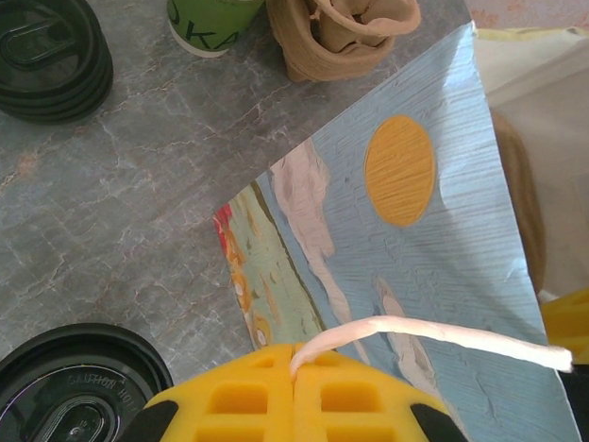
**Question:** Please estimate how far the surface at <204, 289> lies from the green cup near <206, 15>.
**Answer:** around 0.215 meters

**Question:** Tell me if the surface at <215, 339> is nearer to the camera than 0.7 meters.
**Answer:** yes

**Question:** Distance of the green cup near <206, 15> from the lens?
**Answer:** around 0.278 meters

